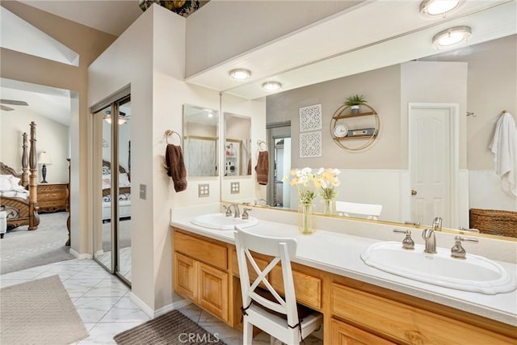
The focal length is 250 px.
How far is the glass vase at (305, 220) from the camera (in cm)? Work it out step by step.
Endpoints: (306, 203), (307, 234)
Physical size ≈ 22.6 cm
Size in the image = sqrt((307 - 306)^2 + (234 - 203)^2) = 31 px
Depth = focal length * physical size / size in the image = 250 * 22.6 / 31 = 182.3 cm
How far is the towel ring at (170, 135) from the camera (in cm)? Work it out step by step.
Endpoints: (164, 137), (181, 137)
Physical size ≈ 15.0 cm
Size in the image = 181 - 164 = 17 px
Depth = focal length * physical size / size in the image = 250 * 15.0 / 17 = 220.6 cm
